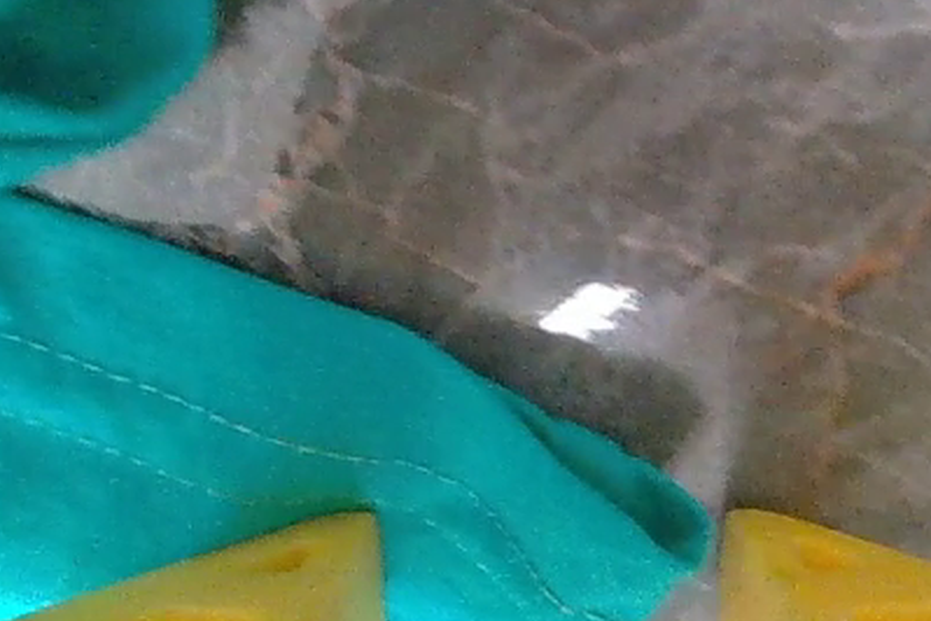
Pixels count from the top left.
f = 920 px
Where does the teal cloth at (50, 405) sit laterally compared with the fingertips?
4.4 centimetres left
